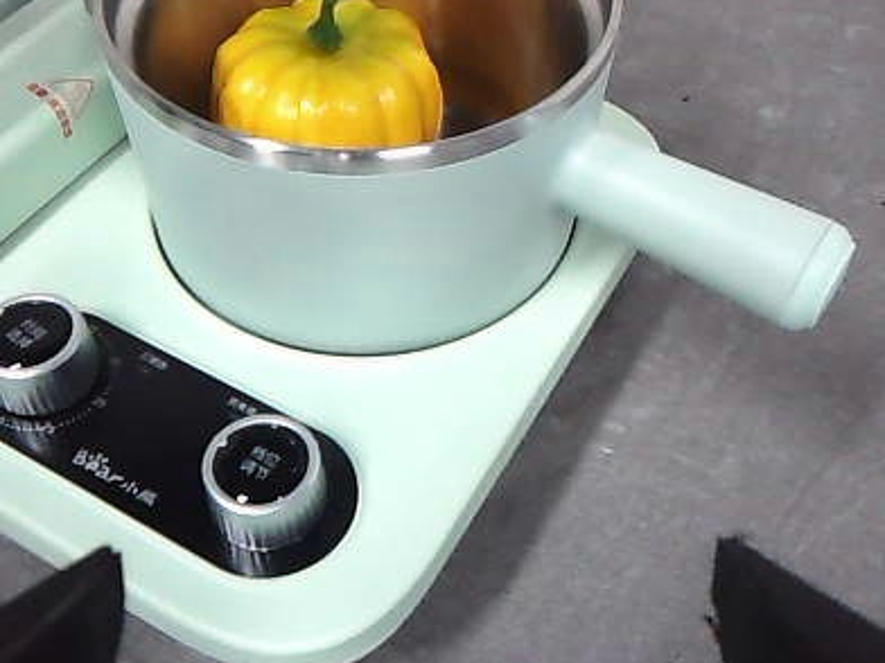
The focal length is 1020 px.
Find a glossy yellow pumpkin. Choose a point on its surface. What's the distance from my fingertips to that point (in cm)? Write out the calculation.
Where the fingertips would meet: at (423, 576), depth ~ 12.3 cm
Glossy yellow pumpkin: at (323, 71), depth ~ 33.8 cm
Forward = object depth - fingertip depth = 33.8 - 12.3 = 21.5 cm
Right of the fingertips ~ -3.1 cm
Down from the fingertips ~ -11.7 cm
Distance = sqrt(forward**2 + right**2 + down**2) = sqrt(21.5**2 + (-3.1)**2 + (-11.7)**2) = 24.7 cm
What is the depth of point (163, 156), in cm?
29.0
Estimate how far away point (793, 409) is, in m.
0.384
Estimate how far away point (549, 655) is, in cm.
32.5
